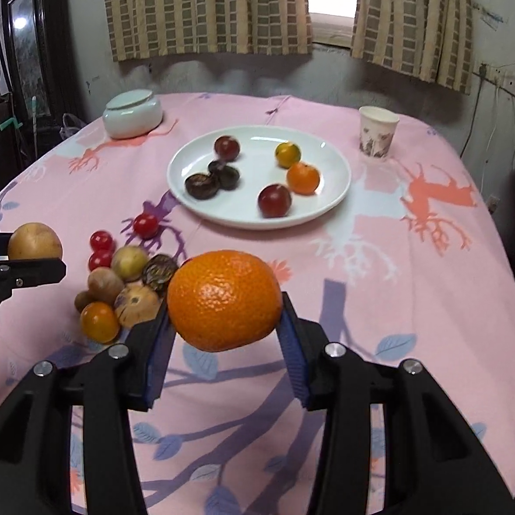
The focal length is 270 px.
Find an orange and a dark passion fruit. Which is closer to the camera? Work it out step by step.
Orange: pixel (225, 298), depth ≈ 9.4 cm
Dark passion fruit: pixel (201, 186), depth ≈ 33.8 cm
Depths: 9.4 < 33.8
Answer: orange
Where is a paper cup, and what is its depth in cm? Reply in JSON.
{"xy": [378, 122], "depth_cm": 35.2}
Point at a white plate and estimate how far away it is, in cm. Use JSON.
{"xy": [235, 208], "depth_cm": 33.8}
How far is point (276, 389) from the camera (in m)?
0.186
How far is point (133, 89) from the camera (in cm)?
122.0
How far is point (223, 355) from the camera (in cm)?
21.3
